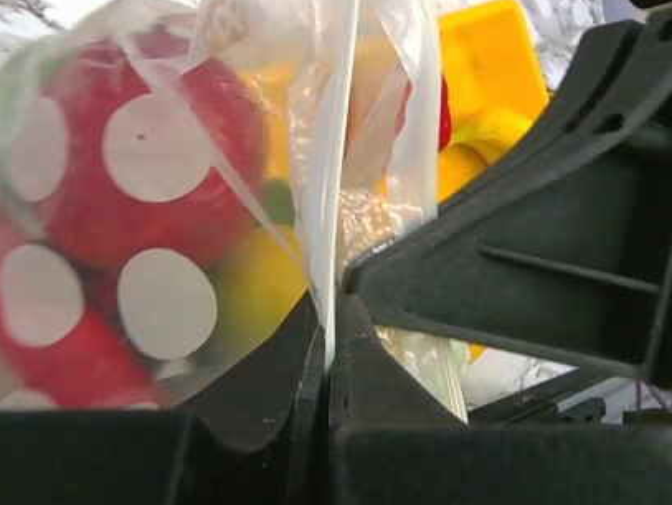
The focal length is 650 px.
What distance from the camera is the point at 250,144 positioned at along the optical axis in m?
0.18

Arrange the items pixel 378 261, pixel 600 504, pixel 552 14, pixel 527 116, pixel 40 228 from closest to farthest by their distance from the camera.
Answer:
pixel 600 504 → pixel 378 261 → pixel 40 228 → pixel 527 116 → pixel 552 14

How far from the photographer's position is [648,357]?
164mm

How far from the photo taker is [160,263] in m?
0.18

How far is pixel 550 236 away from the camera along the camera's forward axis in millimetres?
166

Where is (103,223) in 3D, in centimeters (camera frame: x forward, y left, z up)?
(18.9, 6.7, 0.8)

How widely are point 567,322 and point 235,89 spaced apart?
0.374 ft

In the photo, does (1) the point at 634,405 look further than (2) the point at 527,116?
Yes

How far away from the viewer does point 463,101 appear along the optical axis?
603 millimetres

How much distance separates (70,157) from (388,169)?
10.0 cm

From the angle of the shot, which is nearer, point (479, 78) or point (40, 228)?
point (40, 228)

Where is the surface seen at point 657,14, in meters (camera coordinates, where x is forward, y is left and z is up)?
(0.174, -0.090, 0.067)

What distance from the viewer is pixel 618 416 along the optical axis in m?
0.76

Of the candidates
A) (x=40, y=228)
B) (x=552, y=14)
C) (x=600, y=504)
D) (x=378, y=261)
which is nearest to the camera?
(x=600, y=504)

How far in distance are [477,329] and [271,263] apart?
0.06 meters

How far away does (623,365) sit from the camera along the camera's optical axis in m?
0.17

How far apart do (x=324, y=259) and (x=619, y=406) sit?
749 millimetres

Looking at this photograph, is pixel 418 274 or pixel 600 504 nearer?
pixel 600 504

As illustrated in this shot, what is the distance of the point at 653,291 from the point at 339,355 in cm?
10.1

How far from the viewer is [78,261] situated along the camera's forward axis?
0.19 meters

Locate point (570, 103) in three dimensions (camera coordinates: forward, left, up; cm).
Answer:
(18.6, -6.9, 4.4)

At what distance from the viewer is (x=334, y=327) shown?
4.57 inches

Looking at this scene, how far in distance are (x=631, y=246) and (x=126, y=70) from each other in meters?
0.16
